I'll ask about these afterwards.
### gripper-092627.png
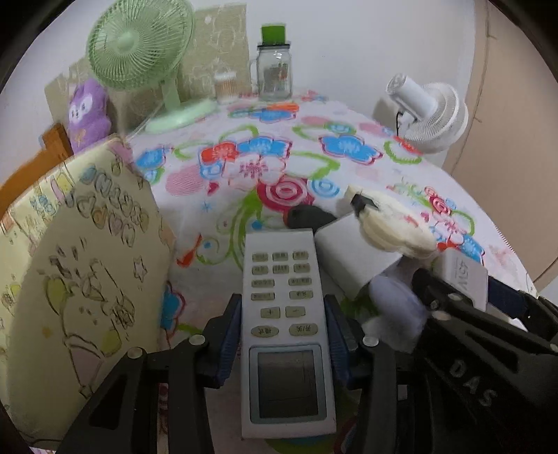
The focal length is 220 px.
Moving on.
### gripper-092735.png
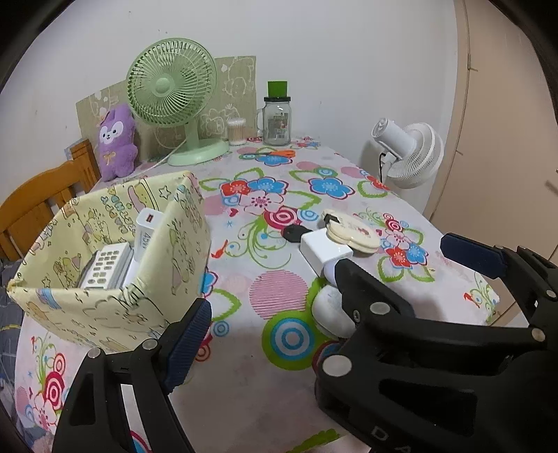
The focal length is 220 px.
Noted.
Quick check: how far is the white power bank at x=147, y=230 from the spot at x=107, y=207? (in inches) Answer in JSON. {"answer_in": 4}
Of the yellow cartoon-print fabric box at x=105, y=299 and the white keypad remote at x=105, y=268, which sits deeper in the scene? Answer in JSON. {"answer": "white keypad remote"}
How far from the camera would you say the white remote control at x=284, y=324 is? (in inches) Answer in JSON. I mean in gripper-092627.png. {"answer_in": 4}
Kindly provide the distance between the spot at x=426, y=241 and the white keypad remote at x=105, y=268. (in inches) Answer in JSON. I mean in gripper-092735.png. {"answer_in": 17}
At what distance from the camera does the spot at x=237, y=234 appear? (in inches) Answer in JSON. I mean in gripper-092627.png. {"answer_in": 6}
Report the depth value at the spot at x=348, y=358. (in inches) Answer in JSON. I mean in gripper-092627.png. {"answer_in": 3}
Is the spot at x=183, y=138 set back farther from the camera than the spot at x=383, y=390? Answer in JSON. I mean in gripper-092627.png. {"answer": true}
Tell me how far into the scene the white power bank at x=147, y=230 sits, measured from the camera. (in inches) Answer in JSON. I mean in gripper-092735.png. {"answer_in": 7}
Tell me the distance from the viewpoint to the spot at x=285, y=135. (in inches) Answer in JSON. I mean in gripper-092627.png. {"answer_in": 11}
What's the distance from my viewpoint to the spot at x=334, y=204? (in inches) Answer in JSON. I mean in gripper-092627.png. {"answer_in": 7}
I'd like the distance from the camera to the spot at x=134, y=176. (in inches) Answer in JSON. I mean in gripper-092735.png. {"answer_in": 18}
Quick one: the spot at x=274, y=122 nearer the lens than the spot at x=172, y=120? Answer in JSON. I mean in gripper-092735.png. {"answer": false}
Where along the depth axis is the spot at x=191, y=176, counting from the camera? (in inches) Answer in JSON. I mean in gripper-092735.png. {"answer_in": 8}
